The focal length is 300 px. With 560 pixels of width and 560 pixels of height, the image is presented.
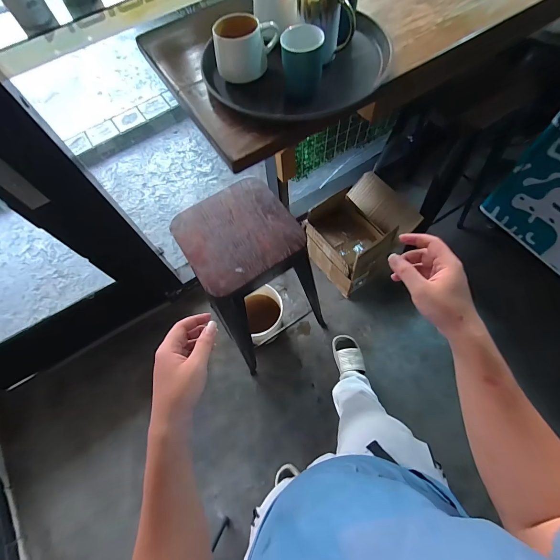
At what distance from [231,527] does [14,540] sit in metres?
0.845

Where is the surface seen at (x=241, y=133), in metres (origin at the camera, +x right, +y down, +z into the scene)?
(-0.067, -0.251, 0.512)

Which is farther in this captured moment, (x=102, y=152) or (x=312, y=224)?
(x=102, y=152)

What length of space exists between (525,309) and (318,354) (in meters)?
1.143

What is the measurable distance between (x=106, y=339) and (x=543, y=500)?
170.7cm

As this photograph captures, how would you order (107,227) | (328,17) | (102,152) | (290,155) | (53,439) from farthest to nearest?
(102,152) → (53,439) → (290,155) → (107,227) → (328,17)

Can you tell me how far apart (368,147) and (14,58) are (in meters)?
1.462

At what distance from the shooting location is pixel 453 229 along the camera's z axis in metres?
1.686

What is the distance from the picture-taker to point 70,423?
1.384m

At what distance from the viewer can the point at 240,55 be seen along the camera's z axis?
505 mm

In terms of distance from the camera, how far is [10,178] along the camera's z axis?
736 millimetres

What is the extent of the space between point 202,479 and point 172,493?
1146 mm

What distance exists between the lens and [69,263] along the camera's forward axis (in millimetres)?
1745

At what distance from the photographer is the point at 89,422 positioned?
4.545 feet

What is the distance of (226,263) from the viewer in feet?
2.603

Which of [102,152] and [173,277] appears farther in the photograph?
[102,152]

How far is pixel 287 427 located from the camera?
1.333 metres

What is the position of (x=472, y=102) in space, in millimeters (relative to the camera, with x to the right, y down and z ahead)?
(723, -668, 1125)

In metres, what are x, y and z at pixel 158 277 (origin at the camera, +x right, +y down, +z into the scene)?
(-0.562, -0.010, 1.386)

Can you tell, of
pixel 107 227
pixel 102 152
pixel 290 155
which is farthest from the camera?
pixel 102 152

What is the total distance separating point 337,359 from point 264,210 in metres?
0.795

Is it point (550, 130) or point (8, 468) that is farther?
point (8, 468)

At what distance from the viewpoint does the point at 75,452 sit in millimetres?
1335
